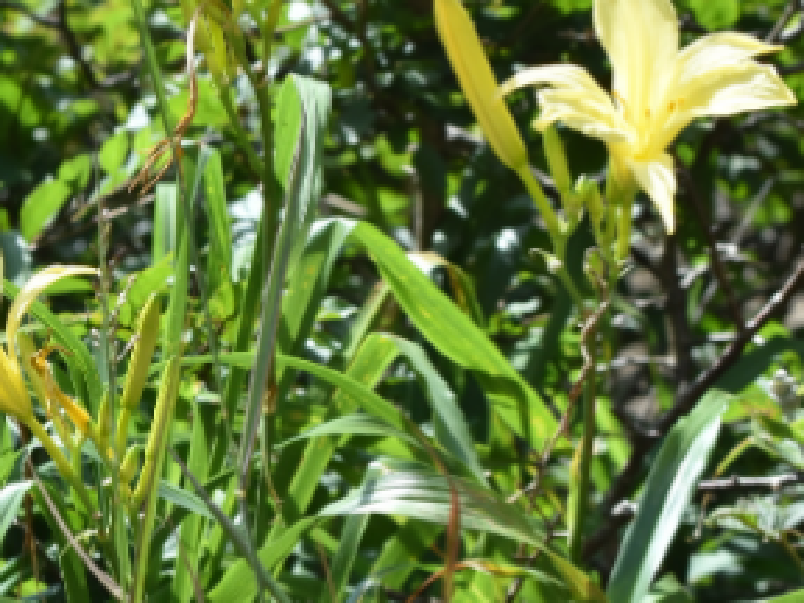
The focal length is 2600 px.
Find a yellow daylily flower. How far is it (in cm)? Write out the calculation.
Location: (651, 82)
Edges: (509, 82), (791, 90)
Size in pixels = sqrt((791 - 509)^2 + (90 - 82)^2) = 282 px
Real size: about 10.3 cm
Depth = focal length * real size / size in pixels = 2600 * 10.3 / 282 = 95.0 cm
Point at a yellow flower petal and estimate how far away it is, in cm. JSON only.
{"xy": [635, 34], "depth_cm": 95.2}
